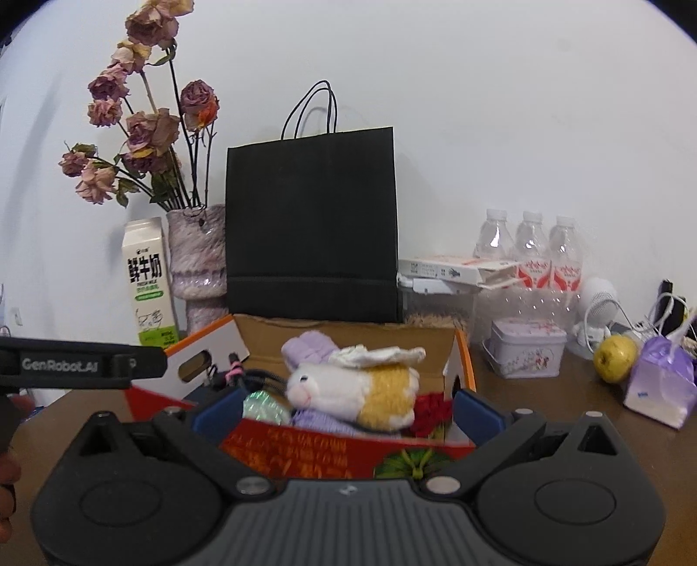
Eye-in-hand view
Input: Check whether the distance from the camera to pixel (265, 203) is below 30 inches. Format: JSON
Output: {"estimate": true}
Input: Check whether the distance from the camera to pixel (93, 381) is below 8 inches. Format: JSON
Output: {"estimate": true}
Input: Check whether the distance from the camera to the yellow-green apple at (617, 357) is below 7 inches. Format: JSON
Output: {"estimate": false}
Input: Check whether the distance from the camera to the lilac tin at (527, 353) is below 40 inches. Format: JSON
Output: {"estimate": true}
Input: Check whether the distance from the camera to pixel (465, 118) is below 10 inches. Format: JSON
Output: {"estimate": false}
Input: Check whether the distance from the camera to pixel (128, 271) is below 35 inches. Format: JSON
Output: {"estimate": true}
